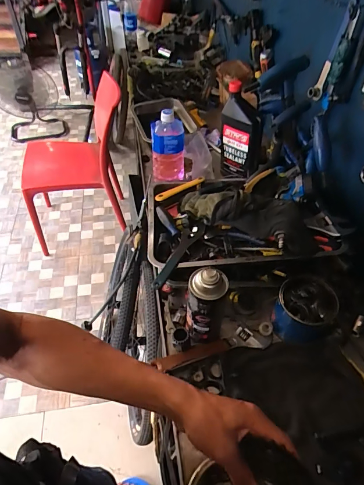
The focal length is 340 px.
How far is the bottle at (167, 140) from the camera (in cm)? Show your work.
Edges: (167, 108), (167, 181)
Actual size ≈ 18.6 cm
Apparent size = 181 - 108 = 73 px
Depth = focal length * actual size / apparent size = 340 * 18.6 / 73 = 86.6 cm
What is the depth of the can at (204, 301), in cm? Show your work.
Edges: (211, 267), (198, 343)
Actual size ≈ 13.2 cm
Apparent size = sqrt((211 - 198)^2 + (343 - 267)^2) = 77 px
Depth = focal length * actual size / apparent size = 340 * 13.2 / 77 = 58.3 cm
